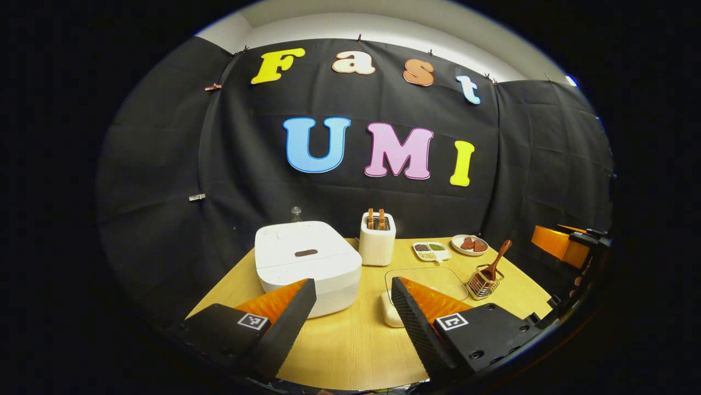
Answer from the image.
Input: Is the white toaster at column 378, row 241 further back in the scene than the white rice cooker at column 307, row 269? (yes/no)
Output: yes
Input: Which object has the greater depth, the point at column 371, row 238 or the point at column 400, row 148?
Output: the point at column 400, row 148
Input: Depth estimate for the point at column 343, row 165, please.
Output: 820 millimeters
Input: What's the length of the vector from the point at column 400, row 148 to the white toaster at column 378, row 241?
Output: 529 millimeters
Input: in the picture how much farther away the point at column 425, row 88 is than the point at column 242, row 284
Output: 299 millimeters
Input: how far away is the point at column 218, row 255 from the camera in this shot
Output: 732 millimeters
